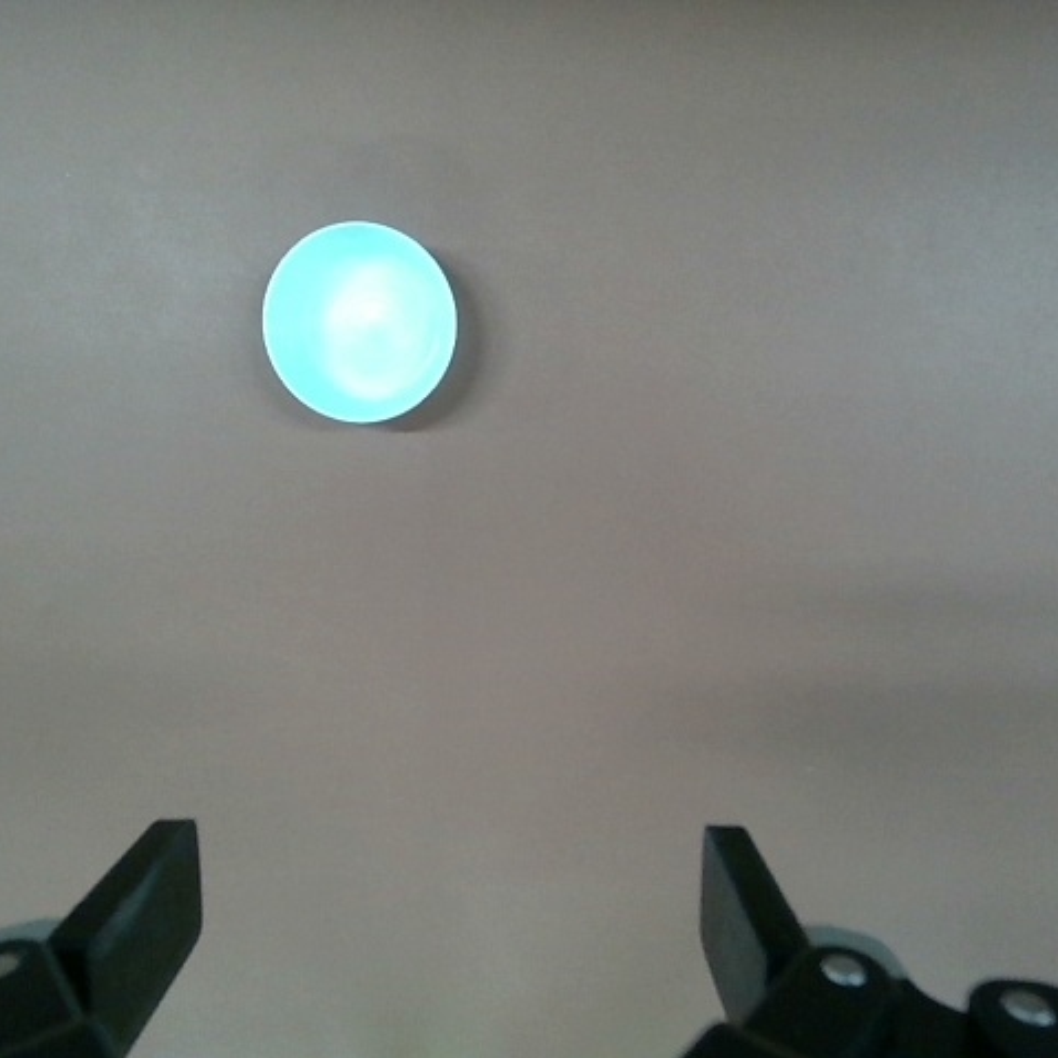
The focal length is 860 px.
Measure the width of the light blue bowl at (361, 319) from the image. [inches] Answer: 4.8 inches
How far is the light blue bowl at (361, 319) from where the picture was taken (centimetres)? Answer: 55.4 centimetres
